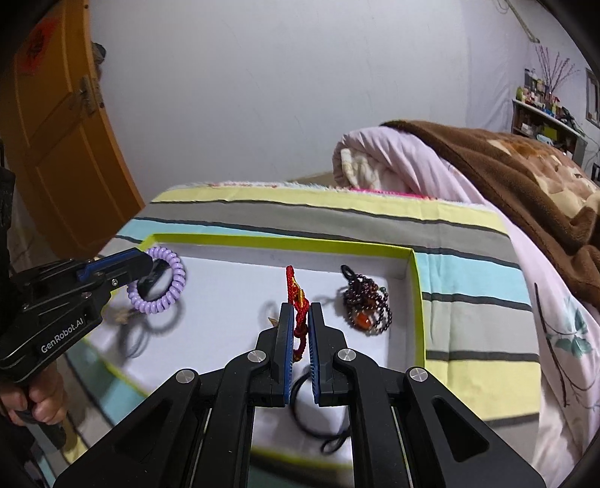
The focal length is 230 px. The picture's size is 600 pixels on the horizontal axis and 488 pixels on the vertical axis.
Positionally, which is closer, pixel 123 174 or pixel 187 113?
pixel 123 174

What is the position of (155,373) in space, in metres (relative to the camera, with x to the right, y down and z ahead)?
(-0.117, 0.103, 0.138)

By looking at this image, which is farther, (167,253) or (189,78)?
(189,78)

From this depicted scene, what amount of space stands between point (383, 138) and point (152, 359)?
0.545 metres

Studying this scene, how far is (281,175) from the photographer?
4.073 feet

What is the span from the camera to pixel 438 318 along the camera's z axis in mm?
147

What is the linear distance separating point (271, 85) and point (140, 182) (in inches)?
35.62

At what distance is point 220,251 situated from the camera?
0.220 m

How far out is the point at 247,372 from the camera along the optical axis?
0.063m

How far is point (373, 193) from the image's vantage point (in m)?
0.280

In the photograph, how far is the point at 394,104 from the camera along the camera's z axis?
41.24 inches

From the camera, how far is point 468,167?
0.350 metres

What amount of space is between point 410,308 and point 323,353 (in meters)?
0.097

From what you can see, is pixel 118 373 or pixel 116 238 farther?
pixel 116 238

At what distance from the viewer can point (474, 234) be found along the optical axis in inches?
7.89

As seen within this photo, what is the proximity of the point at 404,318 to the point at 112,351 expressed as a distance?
0.264 meters

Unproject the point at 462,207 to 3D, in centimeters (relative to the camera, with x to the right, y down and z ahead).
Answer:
(20.4, -4.8, 23.5)

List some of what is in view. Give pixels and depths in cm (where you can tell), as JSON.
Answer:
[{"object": "purple spiral bracelet", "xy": [165, 289]}, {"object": "orange stone", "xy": [362, 321], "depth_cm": 15.1}, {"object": "orange door", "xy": [56, 124]}, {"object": "red braided cord bracelet", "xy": [298, 301]}]
